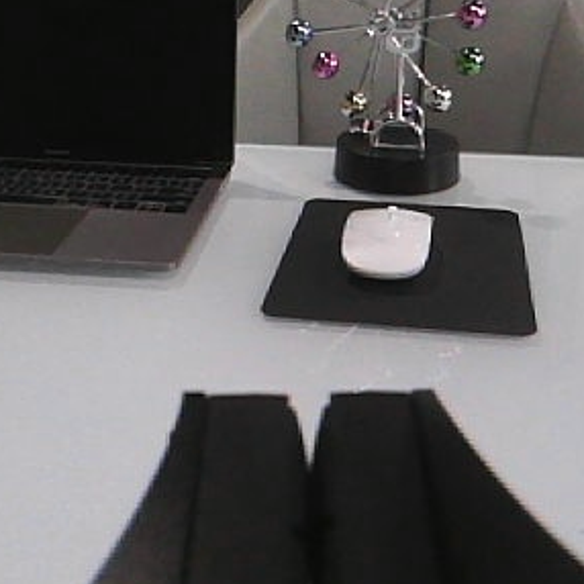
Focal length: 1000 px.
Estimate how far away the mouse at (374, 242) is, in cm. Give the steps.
True size ≈ 5.7 cm
Edge pixels: (342, 242), (429, 242)
Apparent size = 429 - 342 = 87 px
Depth = focal length × true size / apparent size = 1000 × 5.7 / 87 = 65.5 cm
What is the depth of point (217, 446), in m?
0.104
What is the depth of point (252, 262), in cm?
68.1
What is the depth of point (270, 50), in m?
1.017
